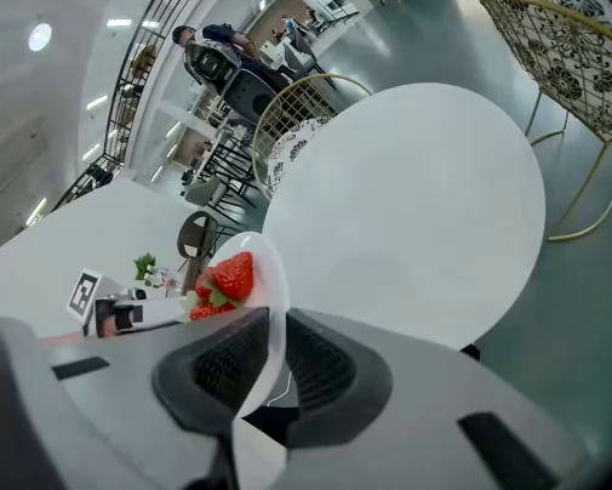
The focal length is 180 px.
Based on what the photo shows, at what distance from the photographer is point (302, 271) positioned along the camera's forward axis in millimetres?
312

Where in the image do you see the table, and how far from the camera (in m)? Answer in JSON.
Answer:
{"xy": [415, 206], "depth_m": 0.214}

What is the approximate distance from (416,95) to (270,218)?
40.4 cm

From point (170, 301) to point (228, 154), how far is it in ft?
10.006

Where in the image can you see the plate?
(262, 292)

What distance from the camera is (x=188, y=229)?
186.7 cm

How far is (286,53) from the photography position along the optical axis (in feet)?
3.681

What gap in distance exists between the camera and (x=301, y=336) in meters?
0.096

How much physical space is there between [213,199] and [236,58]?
5.214ft

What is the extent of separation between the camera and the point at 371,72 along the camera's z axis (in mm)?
1499

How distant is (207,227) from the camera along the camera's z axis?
1.999 metres

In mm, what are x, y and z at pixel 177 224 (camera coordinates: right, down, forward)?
(-2373, -330, 2898)

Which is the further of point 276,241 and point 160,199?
point 160,199

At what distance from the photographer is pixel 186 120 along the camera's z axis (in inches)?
130.66

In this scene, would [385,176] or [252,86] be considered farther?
[252,86]

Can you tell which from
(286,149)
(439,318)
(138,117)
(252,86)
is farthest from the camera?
(138,117)

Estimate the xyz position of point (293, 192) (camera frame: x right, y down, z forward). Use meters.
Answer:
(-0.027, -0.122, 0.412)

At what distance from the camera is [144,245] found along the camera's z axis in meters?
2.283

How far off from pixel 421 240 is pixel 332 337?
0.566ft
